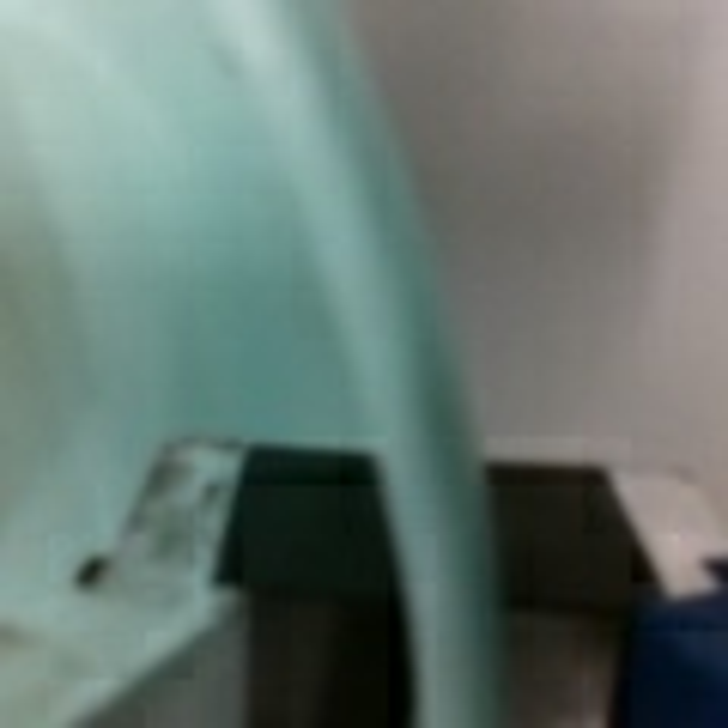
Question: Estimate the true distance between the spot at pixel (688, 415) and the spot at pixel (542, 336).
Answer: 35 millimetres

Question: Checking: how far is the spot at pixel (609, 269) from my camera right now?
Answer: 170 millimetres

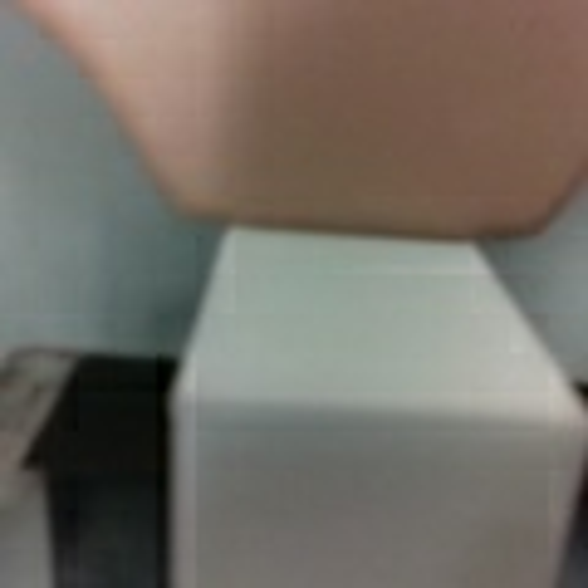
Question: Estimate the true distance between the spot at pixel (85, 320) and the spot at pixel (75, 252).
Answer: 8 millimetres

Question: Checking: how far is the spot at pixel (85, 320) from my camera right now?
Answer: 85 millimetres

